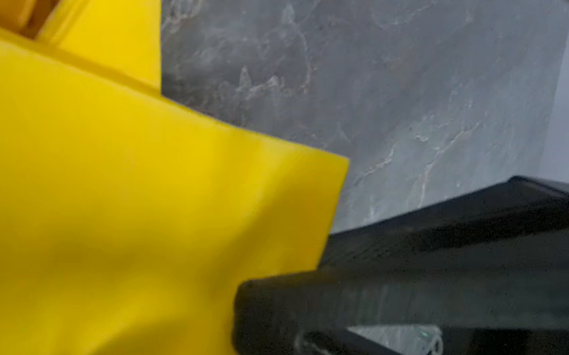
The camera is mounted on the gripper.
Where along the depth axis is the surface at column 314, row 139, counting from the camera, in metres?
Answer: About 0.165 meters.
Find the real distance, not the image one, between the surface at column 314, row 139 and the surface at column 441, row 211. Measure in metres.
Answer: About 0.053 meters, straight-line.
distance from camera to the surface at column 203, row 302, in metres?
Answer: Close to 0.113 meters.
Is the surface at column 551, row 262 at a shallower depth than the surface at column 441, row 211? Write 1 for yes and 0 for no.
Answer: 1
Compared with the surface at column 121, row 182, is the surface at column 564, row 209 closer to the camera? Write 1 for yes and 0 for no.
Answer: 0
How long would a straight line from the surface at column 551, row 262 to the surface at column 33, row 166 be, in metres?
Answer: About 0.093 meters.
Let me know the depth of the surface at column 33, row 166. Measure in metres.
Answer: Around 0.072 meters.
